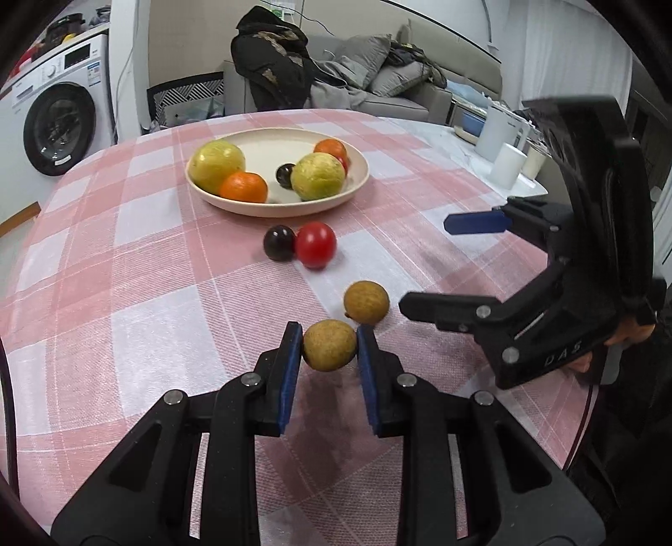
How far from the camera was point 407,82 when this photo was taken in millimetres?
1545

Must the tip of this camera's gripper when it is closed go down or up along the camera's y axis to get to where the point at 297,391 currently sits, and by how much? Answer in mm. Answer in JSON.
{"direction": "down", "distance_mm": 40}

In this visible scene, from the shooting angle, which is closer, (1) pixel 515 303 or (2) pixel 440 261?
(1) pixel 515 303

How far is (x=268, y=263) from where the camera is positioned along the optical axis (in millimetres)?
205

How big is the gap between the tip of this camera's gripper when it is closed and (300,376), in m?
0.039

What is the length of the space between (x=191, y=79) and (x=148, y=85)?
348mm

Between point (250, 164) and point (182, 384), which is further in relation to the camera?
point (250, 164)

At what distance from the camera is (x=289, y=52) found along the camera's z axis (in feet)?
3.370

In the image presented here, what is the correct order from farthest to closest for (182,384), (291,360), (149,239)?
(149,239) > (182,384) > (291,360)

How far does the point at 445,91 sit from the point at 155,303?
216.6cm

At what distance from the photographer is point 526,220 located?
16.3 cm

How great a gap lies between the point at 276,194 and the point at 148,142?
1.150ft

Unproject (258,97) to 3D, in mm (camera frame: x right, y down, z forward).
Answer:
(-316, -758, 969)

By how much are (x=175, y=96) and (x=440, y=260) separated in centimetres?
214.3

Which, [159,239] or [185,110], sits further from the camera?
[185,110]

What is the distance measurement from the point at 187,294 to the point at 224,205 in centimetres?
8.9

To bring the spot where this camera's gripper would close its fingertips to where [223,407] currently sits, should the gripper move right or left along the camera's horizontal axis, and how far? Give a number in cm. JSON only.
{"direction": "left", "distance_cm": 3.0}

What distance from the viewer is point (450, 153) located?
82.8cm

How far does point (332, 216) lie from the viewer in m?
0.259

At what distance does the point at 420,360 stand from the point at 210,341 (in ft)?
0.462

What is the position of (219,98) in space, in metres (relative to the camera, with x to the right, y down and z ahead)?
(-0.871, -1.336, 1.635)

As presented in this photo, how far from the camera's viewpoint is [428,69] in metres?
1.439

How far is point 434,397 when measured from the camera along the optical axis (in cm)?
6.7

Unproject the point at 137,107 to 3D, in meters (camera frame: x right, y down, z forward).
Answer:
(-1.042, -0.859, 0.925)

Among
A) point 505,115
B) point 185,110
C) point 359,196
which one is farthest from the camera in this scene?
point 185,110

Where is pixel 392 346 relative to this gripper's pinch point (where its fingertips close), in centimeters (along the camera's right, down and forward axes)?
(4.4, 2.1, 3.6)

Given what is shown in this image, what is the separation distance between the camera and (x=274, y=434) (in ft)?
0.212
